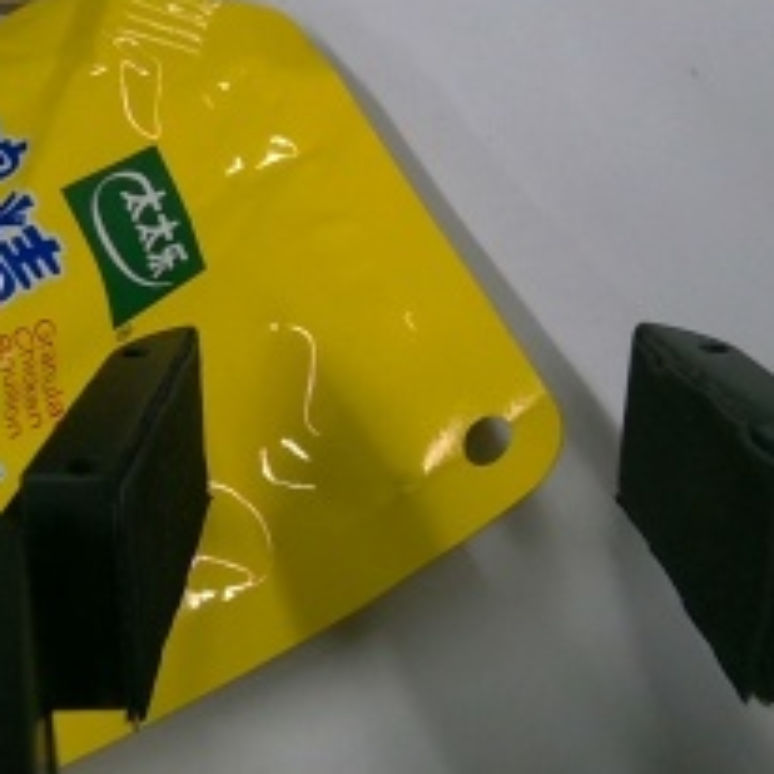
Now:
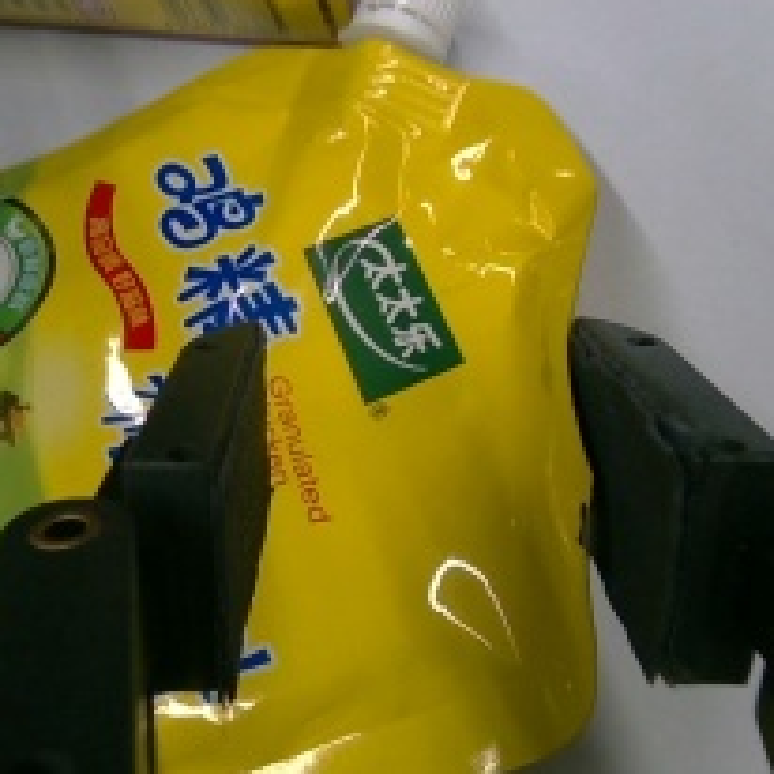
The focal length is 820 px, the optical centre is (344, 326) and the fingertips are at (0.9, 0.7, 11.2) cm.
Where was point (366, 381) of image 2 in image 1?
[118, 307]
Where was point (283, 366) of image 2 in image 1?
[49, 309]
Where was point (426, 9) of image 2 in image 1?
out of view
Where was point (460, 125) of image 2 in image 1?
[213, 48]
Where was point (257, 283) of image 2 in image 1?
[17, 228]
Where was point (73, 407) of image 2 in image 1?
out of view
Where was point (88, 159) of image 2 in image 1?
out of view
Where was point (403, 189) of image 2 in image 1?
[160, 118]
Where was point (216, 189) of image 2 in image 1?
out of view
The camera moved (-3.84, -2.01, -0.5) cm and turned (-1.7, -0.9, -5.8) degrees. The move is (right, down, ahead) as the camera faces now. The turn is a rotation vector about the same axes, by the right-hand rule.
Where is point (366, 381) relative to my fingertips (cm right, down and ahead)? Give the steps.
In image 1: (118, 307)
Lens distortion: small
With the camera's turn undone = (118, 307) rotated by (1.7, 0.9, 5.8) degrees = (136, 261)
Parallax in x = 136 - 366 = -230 px
Pixels from centre = 136 - 344 = -208 px
Depth = (focal length * move right - pixels from centre * move ahead) / parallax = (820 * (-3.84) - (-208) * (-0.5)) / (-230) = (-3148.8 - 104) / (-230) = -3252.8 / (-230) = 14.1 cm
Right of the camera = (x - centre x) * depth / focal length = (366 - 344) * 14.1 / 820 = 0.4 cm
Down from the camera = (y - centre y) * depth / focal length = (381 - 326) * 14.1 / 820 = 0.9 cm
Offset = (right, down, depth) - fingertips = (0.4, 0.9, 14.1) - (0.9, 0.7, 11.2) = (-0.5, 0.2, 2.9) cm
Between the fingers? no
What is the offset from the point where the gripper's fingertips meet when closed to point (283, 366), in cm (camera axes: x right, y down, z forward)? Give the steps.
In image 1: (49, 309)
Lens distortion: small
With the camera's turn undone = (49, 309) rotated by (1.7, 0.9, 5.8) degrees = (67, 256)
Parallax in x = 67 - 283 = -216 px
Pixels from centre = 67 - 344 = -277 px
Depth = (focal length * move right - pixels from centre * move ahead) / parallax = (820 * (-3.84) - (-277) * (-0.5)) / (-216) = (-3148.8 - 138.5) / (-216) = -3287.3 / (-216) = 15.2 cm
Right of the camera = (x - centre x) * depth / focal length = (283 - 344) * 15.2 / 820 = -1.1 cm
Down from the camera = (y - centre y) * depth / focal length = (366 - 326) * 15.2 / 820 = 0.7 cm
Offset = (right, down, depth) - fingertips = (-1.1, 0.7, 15.2) - (0.9, 0.7, 11.2) = (-2.0, 0.0, 4.0) cm
Between the fingers? no
